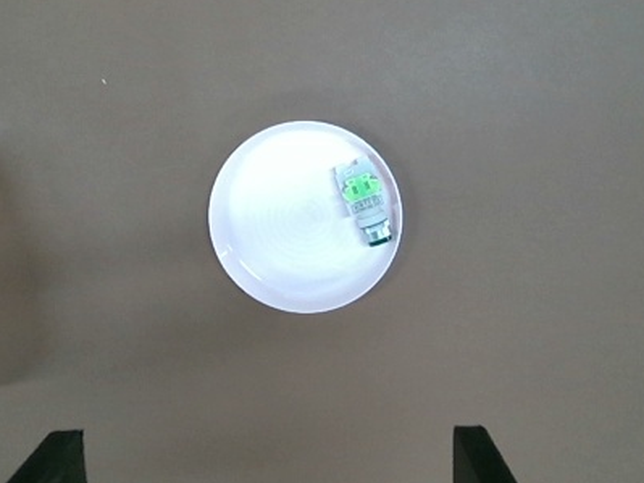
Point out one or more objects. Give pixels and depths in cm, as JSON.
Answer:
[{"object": "pink plate", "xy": [275, 225], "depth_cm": 60.7}]

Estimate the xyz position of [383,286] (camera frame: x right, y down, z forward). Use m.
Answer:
(0.060, 0.044, 0.621)

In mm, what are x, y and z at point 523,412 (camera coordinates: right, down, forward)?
(203, 171, 638)

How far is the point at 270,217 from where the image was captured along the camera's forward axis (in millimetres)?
606

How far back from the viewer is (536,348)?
24.64 inches

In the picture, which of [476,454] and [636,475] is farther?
[636,475]

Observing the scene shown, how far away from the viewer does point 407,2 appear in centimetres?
57.2

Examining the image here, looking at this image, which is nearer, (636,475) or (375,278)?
(375,278)

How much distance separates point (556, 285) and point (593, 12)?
0.26m

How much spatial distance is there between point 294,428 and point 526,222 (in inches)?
12.29

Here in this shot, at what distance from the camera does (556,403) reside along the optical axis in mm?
635

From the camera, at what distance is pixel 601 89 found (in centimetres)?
58.0

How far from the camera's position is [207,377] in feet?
2.11

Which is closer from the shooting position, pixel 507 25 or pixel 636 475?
pixel 507 25

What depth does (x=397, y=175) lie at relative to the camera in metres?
0.60

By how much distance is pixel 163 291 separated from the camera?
24.79 inches

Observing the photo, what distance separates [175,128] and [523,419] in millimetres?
452

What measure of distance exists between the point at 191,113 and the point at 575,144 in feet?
1.21
